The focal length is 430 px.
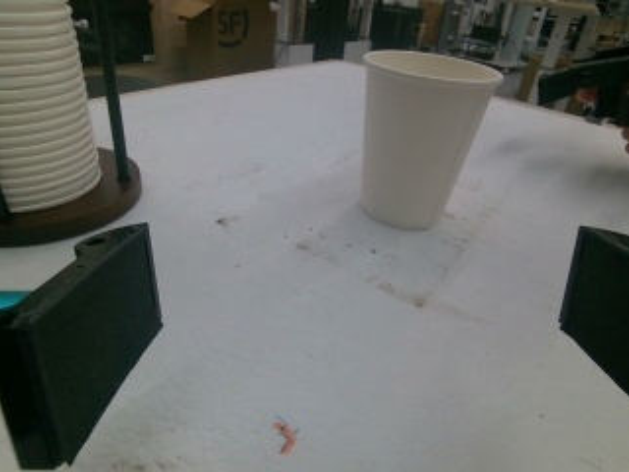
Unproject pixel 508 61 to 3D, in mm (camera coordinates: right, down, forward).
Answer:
(1852, -1663, 4023)

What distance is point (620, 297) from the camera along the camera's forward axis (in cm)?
7.9

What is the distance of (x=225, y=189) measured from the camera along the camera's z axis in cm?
27.9

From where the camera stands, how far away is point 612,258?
0.267ft

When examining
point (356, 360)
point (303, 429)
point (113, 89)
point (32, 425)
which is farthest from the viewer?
point (113, 89)

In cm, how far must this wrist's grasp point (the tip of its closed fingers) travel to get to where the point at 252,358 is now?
7.3

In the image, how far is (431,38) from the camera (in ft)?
13.894

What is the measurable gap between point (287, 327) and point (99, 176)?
152 millimetres

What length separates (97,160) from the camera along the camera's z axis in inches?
9.63

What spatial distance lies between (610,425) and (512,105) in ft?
1.643

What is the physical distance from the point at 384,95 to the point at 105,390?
191 mm

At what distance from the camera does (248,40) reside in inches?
97.63

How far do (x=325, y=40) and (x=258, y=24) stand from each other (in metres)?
1.250

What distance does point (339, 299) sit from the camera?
19.8 cm

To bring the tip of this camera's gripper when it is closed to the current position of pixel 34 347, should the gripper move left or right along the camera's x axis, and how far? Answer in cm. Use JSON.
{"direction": "left", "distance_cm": 5.0}

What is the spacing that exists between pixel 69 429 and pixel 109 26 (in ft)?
0.683

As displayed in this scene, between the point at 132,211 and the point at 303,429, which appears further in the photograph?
the point at 132,211

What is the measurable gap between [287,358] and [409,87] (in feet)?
0.462

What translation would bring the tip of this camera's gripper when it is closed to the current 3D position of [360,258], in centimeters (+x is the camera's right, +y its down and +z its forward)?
(1.4, 0.5, 11.4)

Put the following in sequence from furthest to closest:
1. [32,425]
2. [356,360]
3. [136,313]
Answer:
[356,360]
[136,313]
[32,425]

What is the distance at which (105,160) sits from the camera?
27.4 cm

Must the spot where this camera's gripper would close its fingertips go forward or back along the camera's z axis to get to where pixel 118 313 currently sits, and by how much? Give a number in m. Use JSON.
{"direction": "back", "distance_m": 0.030}

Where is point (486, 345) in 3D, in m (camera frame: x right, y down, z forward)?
(0.074, 0.047, 0.183)

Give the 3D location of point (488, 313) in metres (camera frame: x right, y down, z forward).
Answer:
(0.082, 0.037, 0.200)

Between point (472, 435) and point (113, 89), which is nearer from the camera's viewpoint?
point (472, 435)

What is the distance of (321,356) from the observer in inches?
6.64
